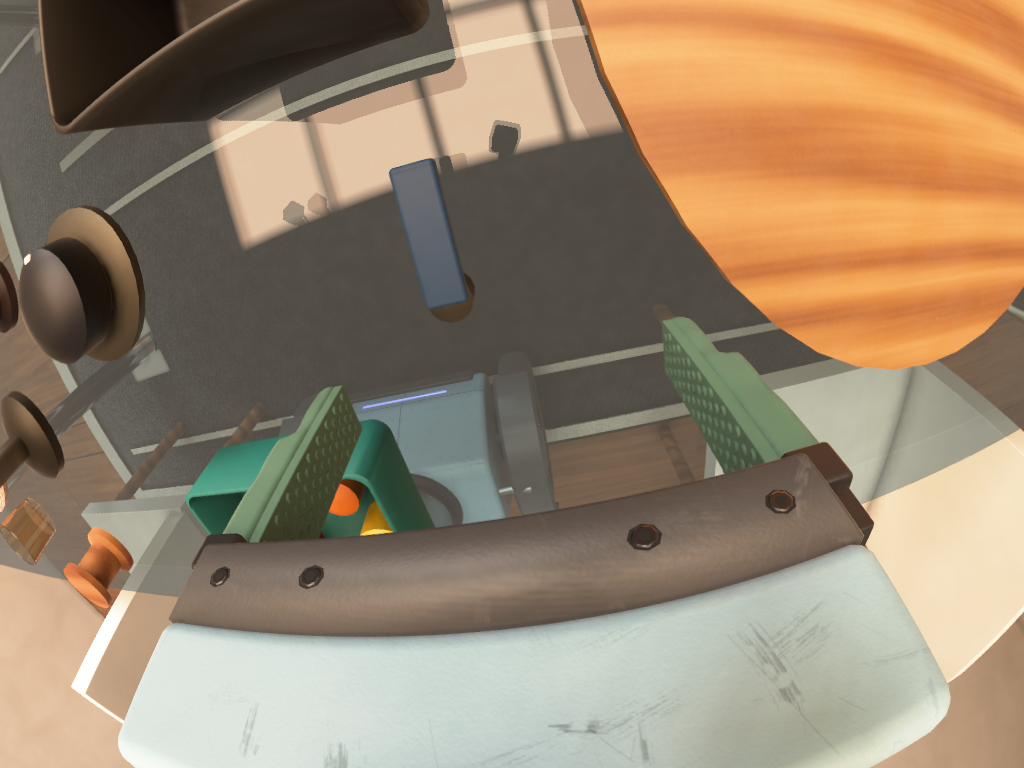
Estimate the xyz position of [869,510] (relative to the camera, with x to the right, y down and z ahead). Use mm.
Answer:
(751, 266, 719)

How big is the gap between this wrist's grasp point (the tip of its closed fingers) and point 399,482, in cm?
11.6

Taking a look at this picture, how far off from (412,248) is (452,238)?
0.053 ft

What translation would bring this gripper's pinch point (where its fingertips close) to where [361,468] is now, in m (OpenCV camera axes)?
(-0.068, 0.042, 0.051)

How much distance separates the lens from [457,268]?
0.569ft

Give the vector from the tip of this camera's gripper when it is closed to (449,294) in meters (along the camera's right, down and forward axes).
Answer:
(-0.022, -0.034, 0.026)

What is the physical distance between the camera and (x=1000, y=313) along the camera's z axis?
200 mm

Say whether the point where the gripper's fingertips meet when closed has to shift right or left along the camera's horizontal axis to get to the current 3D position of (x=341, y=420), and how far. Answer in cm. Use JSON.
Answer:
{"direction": "left", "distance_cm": 5.4}

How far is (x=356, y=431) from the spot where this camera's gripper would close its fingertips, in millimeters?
56

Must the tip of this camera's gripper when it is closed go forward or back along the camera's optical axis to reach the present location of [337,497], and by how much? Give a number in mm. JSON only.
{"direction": "forward", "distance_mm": 88}

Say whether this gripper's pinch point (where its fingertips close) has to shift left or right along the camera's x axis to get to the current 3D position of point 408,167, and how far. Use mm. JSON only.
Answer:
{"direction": "left", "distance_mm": 35}

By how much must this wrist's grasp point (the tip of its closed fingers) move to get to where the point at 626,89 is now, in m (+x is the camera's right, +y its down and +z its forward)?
(0.050, -0.119, 0.002)

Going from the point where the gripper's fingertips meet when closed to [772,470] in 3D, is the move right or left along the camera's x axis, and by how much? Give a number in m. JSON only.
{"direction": "right", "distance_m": 0.043}

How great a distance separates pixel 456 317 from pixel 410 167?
0.066m

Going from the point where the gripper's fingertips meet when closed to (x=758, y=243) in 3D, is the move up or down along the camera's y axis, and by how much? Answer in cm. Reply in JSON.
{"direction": "up", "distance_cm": 6.5}

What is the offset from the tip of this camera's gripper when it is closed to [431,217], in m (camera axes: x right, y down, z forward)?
(-0.027, -0.061, 0.010)

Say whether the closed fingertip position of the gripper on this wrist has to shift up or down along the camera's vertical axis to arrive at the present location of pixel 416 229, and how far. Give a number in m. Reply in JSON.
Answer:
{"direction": "up", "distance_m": 0.057}

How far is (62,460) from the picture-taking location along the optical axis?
0.256 m

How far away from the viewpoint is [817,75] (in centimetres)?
14.3

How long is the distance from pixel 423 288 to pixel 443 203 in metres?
0.035
